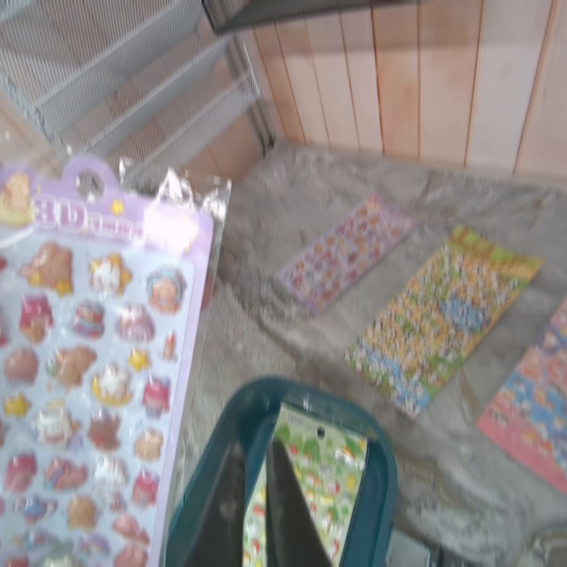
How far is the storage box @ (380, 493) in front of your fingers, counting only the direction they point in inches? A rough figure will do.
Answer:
5 inches
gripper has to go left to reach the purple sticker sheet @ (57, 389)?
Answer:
yep
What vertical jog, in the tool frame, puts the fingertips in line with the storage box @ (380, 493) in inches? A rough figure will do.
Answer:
8 inches down
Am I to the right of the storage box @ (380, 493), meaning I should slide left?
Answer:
nope
